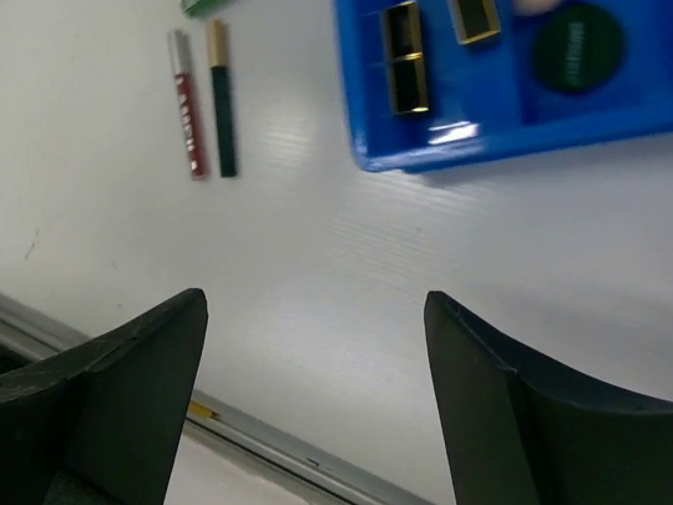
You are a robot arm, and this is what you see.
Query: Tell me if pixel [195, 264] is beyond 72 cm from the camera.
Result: No.
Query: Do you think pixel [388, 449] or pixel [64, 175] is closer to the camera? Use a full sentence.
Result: Measured from the camera, the closer of pixel [388, 449] and pixel [64, 175] is pixel [388, 449].
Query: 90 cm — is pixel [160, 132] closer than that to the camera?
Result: Yes.
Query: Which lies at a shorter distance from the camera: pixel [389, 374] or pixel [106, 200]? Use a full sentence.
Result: From the camera's viewpoint, the closer of pixel [389, 374] and pixel [106, 200] is pixel [389, 374].
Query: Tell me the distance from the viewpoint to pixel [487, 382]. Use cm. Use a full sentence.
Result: In camera coordinates, pixel [487, 382] has a depth of 8.9 cm.
